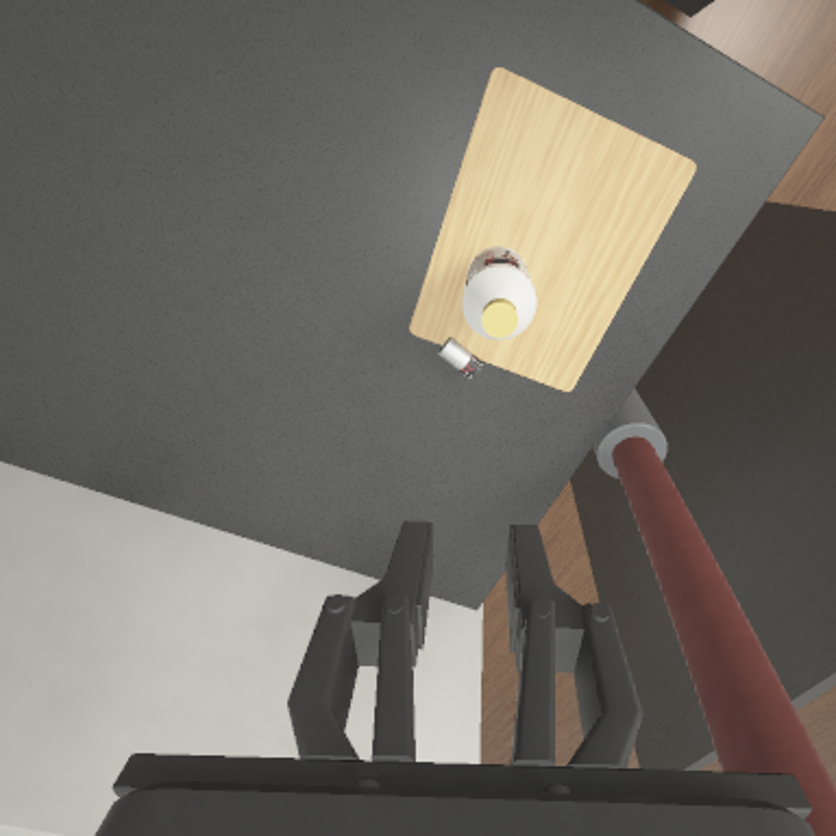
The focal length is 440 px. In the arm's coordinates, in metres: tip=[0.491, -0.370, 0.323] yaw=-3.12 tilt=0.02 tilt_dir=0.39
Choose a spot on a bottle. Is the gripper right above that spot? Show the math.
Bottle: pixel (497, 292)
Spot straight below the gripper: (483, 317)
Error right in the picture: about 0.011 m
Error up in the picture: about 0.016 m
Picture right, in the arm's axes = (cos(yaw), sin(yaw)) = (cos(-3.12), sin(-3.12)) = (-1.000, -0.022)
Picture up, in the arm's axes = (-sin(yaw), cos(yaw)) = (0.022, -1.000)
Move = error right * picture right + error up * picture up = 0.011 * (-1.000, -0.022) + 0.016 * (0.022, -1.000) = (-0.011, -0.016) m
Goal = tip + move = (0.491, -0.370) + (-0.011, -0.016) = (0.480, -0.386) m
Length of the move = sqrt((-0.011)^2 + (-0.016)^2) = 0.019 m
Lined up (within 0.02 m)? 0.019 < 0.02, so yes
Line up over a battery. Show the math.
Battery: pixel (460, 358)
Spot straight below the gripper: (483, 317)
Error right in the picture: about -0.025 m
Error up in the picture: about -0.087 m
Picture right, in the arm's axes = (cos(yaw), sin(yaw)) = (cos(-3.12), sin(-3.12)) = (-1.000, -0.022)
Picture up, in the arm's axes = (-sin(yaw), cos(yaw)) = (0.022, -1.000)
Move = error right * picture right + error up * picture up = -0.025 * (-1.000, -0.022) + (-0.087) * (0.022, -1.000) = (0.023, 0.088) m
Goal = tip + move = (0.491, -0.370) + (0.023, 0.088) = (0.514, -0.282) m
Length of the move = sqrt(0.023^2 + 0.088^2) = 0.091 m
Already lined up (within 0.02 m)? 0.091 >= 0.02, so no
